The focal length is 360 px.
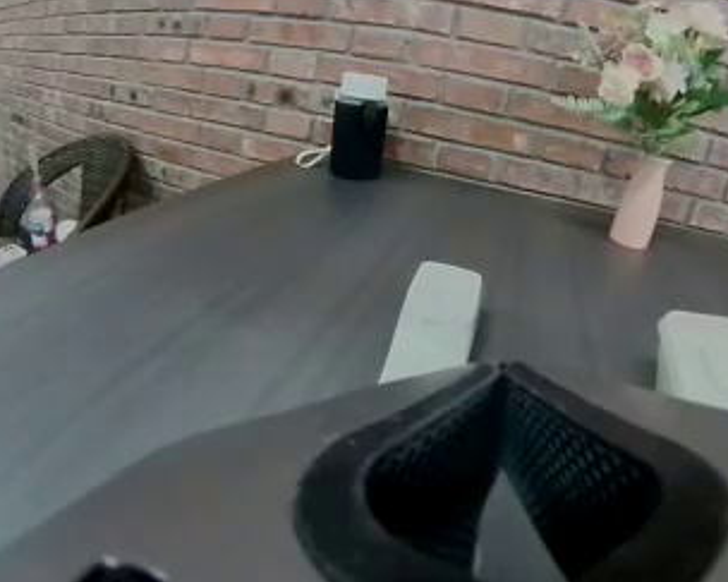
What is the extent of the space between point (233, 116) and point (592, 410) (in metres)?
0.837

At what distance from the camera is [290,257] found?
0.352m

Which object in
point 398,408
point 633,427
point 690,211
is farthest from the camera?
point 690,211

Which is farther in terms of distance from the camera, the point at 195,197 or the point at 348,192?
the point at 348,192

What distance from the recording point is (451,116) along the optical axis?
546 millimetres

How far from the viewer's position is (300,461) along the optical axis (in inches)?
2.69

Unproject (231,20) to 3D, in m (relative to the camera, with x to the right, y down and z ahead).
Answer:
(-0.316, -0.521, 0.633)

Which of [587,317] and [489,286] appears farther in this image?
[489,286]

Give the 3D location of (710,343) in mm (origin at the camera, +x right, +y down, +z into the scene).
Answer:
(185, 45, 147)

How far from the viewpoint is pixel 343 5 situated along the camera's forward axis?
52.6cm

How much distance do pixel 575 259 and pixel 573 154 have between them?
246 millimetres

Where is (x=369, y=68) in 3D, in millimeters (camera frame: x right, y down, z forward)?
(-11, -382, 564)

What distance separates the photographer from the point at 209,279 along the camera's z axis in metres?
0.314

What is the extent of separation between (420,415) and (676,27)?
0.403m

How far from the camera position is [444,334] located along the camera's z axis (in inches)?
8.69

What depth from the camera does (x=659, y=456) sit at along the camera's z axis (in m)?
0.049

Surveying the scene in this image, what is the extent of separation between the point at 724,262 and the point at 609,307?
0.291m

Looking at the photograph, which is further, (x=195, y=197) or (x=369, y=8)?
(x=369, y=8)

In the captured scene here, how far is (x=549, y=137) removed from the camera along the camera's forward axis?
1.623 feet

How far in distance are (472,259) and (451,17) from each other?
0.419 m

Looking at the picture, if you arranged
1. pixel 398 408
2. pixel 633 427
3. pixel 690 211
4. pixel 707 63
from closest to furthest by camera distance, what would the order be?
pixel 633 427, pixel 398 408, pixel 707 63, pixel 690 211

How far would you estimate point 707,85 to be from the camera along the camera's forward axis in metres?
0.244

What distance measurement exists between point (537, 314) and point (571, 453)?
0.240 m
